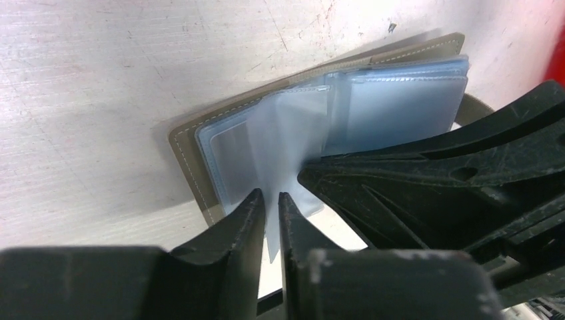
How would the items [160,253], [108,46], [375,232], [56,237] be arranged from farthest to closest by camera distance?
[375,232] > [56,237] > [108,46] > [160,253]

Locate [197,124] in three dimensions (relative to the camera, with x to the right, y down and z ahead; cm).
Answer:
(-3.5, -1.7, 12.2)

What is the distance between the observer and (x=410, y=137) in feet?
0.527

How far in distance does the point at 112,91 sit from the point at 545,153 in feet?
0.501

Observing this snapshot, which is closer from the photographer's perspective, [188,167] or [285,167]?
[188,167]

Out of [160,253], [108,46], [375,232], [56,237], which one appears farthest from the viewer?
[375,232]

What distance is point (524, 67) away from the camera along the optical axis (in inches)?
9.56

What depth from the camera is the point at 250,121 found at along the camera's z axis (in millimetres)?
132

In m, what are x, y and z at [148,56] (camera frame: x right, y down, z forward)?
(-0.046, -0.037, 0.099)

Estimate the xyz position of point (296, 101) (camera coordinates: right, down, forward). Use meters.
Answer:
(0.008, -0.030, 0.138)

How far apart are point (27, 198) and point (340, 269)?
12.7cm

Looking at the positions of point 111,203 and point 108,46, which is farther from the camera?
point 111,203

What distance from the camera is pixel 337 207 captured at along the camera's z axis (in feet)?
0.516

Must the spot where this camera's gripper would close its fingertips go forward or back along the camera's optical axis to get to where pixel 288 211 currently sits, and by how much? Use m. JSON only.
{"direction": "back", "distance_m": 0.039}

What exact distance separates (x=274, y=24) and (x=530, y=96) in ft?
0.378

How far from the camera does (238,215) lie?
0.106 m

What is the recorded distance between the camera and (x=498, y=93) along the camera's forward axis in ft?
0.817

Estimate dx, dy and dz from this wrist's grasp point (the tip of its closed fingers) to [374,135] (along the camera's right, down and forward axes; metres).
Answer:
(0.056, -0.033, 0.009)

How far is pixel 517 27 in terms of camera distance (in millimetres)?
202

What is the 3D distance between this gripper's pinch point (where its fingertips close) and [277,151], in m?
0.023

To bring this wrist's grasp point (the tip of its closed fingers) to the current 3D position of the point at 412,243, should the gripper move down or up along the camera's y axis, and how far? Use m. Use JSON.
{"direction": "down", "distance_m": 0.021}

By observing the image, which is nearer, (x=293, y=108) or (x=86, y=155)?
(x=86, y=155)

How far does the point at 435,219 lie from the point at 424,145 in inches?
1.42

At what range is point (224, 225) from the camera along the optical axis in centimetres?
9.6

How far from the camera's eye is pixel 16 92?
0.087 metres

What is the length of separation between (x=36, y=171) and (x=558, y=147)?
18.4 centimetres

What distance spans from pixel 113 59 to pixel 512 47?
0.264 m
